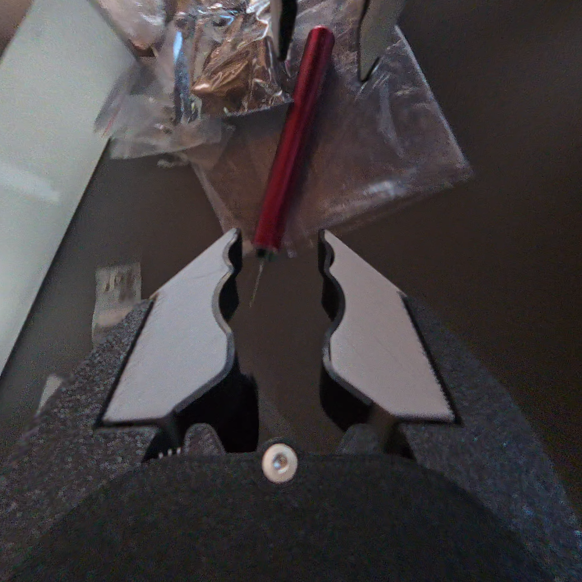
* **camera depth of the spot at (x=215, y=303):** 91 mm.
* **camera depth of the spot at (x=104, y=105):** 235 mm.
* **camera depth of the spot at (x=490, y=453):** 61 mm.
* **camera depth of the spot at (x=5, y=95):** 176 mm.
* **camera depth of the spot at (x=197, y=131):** 227 mm.
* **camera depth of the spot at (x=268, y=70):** 201 mm.
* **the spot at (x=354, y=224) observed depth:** 208 mm.
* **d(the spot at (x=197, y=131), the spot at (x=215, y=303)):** 193 mm.
